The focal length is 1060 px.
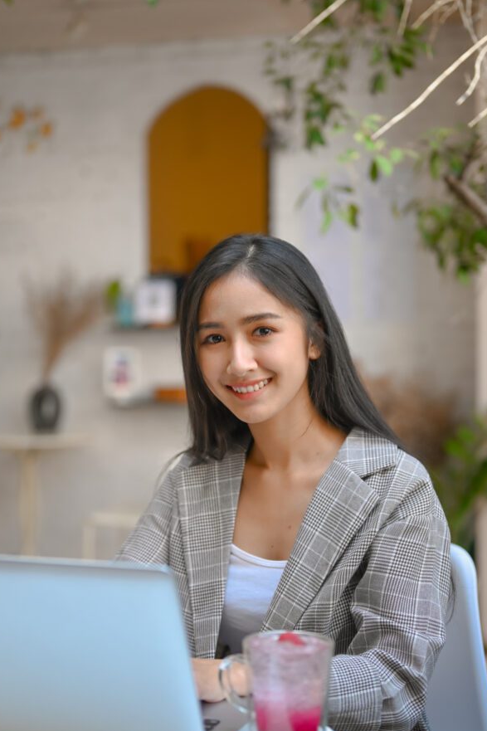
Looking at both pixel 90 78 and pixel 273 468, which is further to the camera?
pixel 90 78

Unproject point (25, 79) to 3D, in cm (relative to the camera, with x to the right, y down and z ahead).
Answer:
(-121, -158, 584)

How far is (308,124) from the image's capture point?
3.01 metres

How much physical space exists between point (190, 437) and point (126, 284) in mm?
3936

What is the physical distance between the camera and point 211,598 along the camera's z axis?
5.11 ft

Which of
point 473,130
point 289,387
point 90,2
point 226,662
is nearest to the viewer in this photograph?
point 226,662

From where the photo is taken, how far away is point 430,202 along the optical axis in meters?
4.23

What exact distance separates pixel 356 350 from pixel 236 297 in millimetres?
3837

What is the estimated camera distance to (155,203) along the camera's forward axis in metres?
5.63

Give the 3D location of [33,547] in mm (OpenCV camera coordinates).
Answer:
(-1162, 1005, 5830)

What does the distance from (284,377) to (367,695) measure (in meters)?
0.49

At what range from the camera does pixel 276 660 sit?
0.93 metres

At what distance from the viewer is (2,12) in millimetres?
5215

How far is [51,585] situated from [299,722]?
25cm

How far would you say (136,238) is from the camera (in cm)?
566

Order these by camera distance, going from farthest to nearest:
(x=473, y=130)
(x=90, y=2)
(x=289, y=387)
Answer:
(x=90, y=2) > (x=473, y=130) > (x=289, y=387)

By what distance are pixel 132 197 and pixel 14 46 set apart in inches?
42.3

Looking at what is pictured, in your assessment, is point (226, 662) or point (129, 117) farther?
point (129, 117)

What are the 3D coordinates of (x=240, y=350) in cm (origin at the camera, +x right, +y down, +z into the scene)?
(0, -2, 150)

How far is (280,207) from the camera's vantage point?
541cm

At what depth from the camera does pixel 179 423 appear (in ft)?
18.1

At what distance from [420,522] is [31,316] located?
466 centimetres

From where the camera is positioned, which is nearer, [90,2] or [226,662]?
[226,662]
